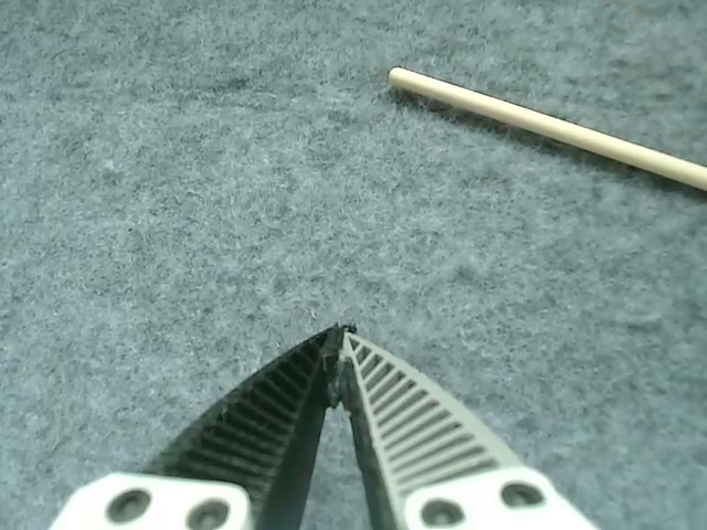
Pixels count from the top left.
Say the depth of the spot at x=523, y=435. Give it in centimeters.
Around 14 centimeters.
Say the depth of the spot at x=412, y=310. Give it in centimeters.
Around 15 centimeters.
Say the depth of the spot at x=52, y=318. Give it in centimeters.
Around 18 centimeters.
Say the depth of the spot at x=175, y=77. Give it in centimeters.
Around 19 centimeters.
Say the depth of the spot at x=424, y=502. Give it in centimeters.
Around 7 centimeters.
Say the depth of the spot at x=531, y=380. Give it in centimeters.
Around 14 centimeters.
